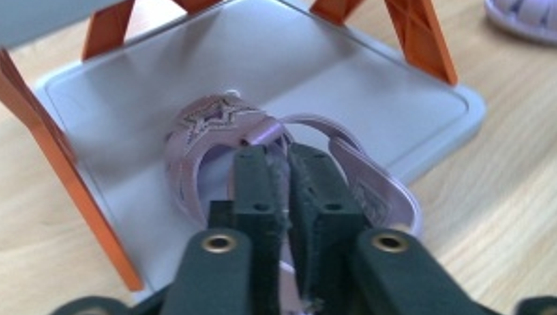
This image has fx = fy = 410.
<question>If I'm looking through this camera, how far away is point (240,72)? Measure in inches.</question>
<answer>12.3 inches</answer>
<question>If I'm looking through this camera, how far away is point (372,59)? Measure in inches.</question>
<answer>12.2 inches</answer>
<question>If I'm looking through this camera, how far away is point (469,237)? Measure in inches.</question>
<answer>8.6 inches</answer>
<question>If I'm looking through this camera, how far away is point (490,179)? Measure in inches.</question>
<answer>9.6 inches</answer>
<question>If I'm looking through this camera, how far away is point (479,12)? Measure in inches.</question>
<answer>14.2 inches</answer>
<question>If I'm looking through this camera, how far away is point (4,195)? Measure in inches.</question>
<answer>10.0 inches</answer>
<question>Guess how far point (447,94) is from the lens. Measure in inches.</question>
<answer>11.0 inches</answer>
